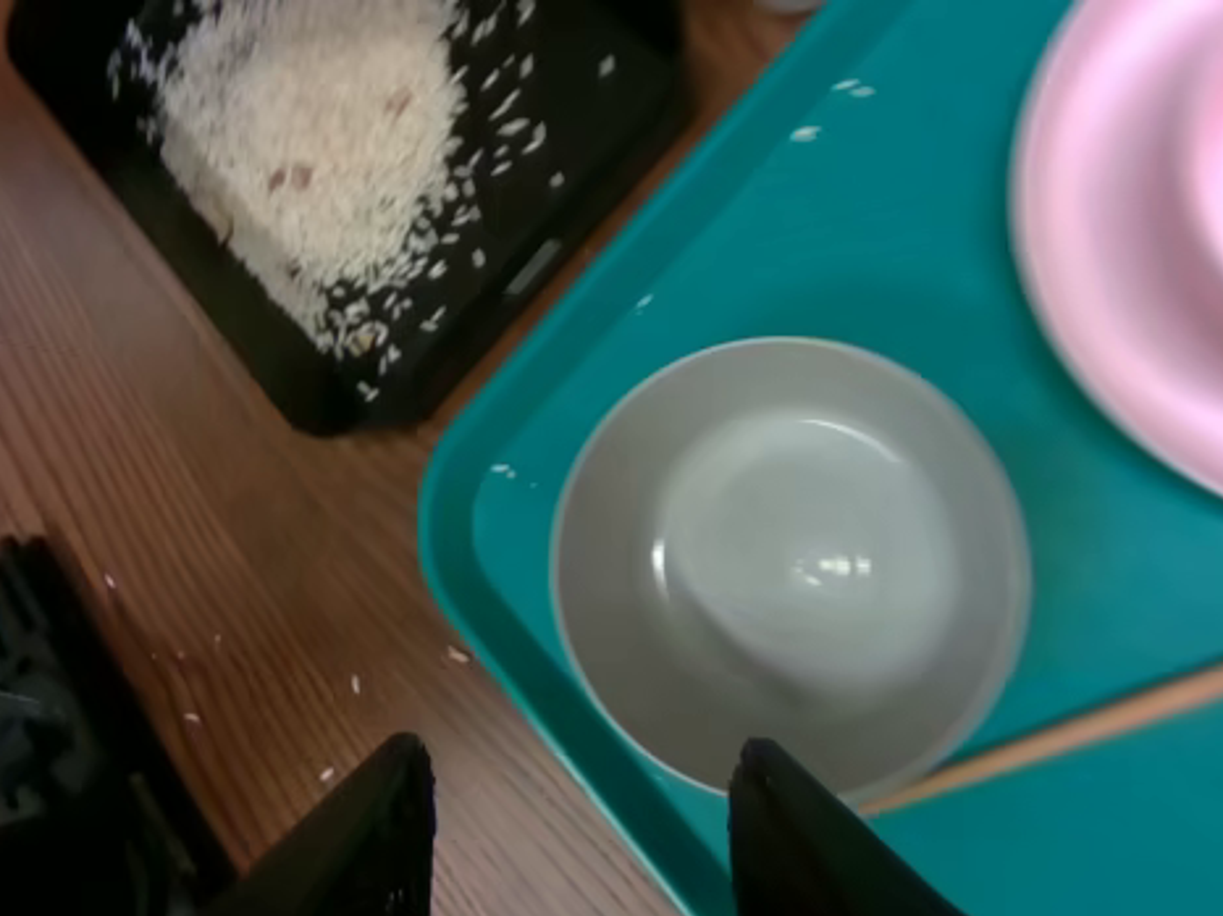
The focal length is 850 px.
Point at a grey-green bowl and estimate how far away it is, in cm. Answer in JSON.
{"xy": [791, 568], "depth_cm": 26.1}
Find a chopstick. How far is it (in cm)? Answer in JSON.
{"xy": [1216, 675], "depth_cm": 22.0}
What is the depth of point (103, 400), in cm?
38.0
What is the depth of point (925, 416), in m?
0.233
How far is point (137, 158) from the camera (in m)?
0.380
